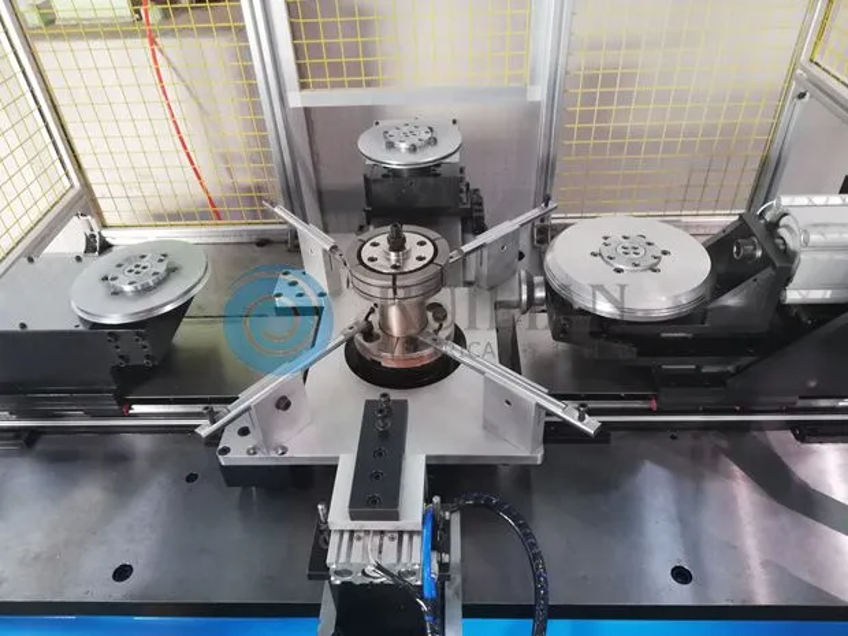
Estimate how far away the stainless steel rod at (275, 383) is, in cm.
97.2
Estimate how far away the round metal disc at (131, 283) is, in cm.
108.8
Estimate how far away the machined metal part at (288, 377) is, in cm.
97.2
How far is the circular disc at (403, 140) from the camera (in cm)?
135.2
